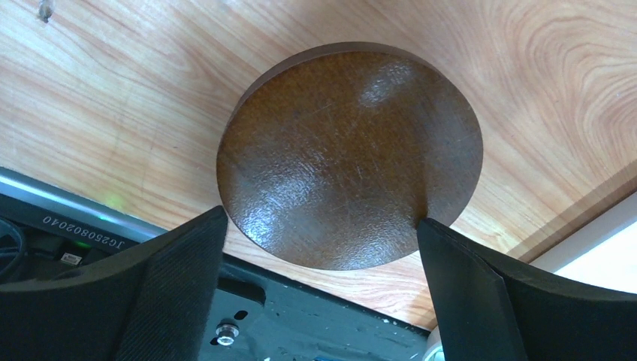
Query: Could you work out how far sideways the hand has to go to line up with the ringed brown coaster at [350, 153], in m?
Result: 0.011 m right, roughly.
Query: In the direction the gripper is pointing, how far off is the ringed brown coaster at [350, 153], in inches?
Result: Roughly 0.3 in ahead of the tips.
